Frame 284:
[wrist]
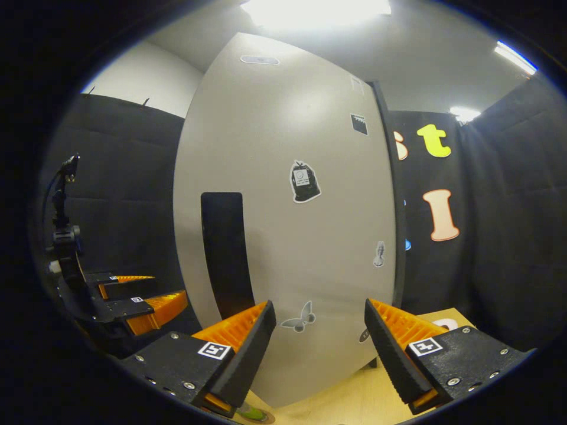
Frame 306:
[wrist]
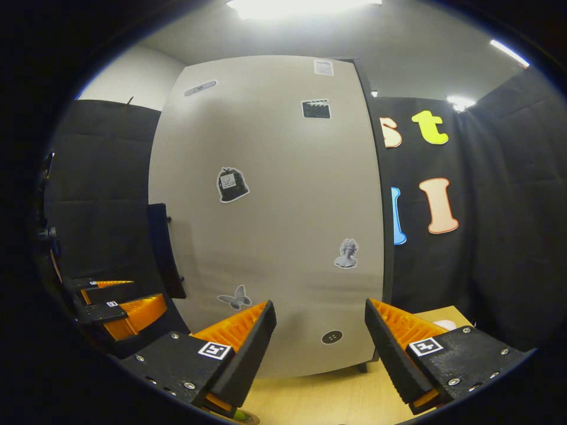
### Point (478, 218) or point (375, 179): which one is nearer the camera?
Point (375, 179)

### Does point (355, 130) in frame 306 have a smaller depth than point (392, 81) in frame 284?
Yep

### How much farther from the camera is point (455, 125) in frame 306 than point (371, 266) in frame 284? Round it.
0.35 metres

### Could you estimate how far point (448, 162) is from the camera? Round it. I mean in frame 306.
0.64 metres

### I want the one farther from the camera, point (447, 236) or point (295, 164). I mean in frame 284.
Point (447, 236)

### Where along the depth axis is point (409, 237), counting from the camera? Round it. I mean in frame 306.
0.67 metres

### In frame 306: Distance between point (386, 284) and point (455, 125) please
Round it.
1.13 metres

